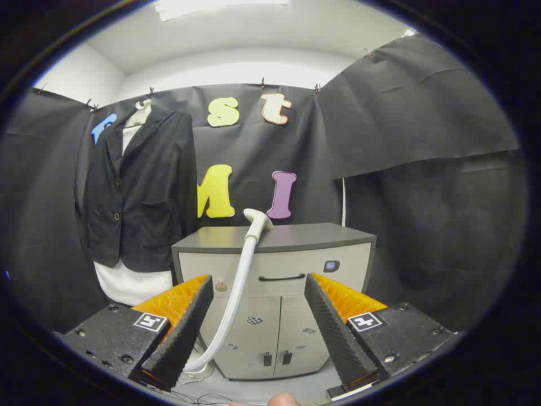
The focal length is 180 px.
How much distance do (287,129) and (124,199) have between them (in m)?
0.927

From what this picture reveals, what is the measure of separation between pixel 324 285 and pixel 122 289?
2.198 feet

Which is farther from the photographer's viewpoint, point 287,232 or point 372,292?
point 372,292

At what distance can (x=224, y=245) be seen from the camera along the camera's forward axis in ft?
1.371

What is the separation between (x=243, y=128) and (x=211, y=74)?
622 millimetres

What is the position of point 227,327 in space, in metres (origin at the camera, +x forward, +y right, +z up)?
(0.253, -0.076, -0.265)

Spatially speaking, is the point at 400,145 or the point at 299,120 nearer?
the point at 400,145

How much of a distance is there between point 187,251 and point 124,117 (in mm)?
616

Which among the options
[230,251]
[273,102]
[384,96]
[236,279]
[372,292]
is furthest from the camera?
[273,102]

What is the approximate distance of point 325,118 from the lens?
0.990m

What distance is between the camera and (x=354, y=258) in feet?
1.455

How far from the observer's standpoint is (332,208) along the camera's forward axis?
0.998 m

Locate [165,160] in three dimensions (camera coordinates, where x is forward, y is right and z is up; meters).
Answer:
(0.461, -0.308, 0.147)

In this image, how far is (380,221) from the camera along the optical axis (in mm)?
771

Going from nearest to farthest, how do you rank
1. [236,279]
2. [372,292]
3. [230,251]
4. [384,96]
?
1. [236,279]
2. [230,251]
3. [384,96]
4. [372,292]

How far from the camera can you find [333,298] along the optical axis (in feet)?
0.332

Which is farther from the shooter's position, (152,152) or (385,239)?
(385,239)

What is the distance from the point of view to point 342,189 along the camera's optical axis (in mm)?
1009

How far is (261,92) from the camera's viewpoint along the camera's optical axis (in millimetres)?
969

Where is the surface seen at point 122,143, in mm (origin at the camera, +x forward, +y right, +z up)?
(417, -488, 232)

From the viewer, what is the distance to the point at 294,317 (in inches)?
16.37

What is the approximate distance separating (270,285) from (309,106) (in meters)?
1.158

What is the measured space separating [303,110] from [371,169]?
61.6 cm
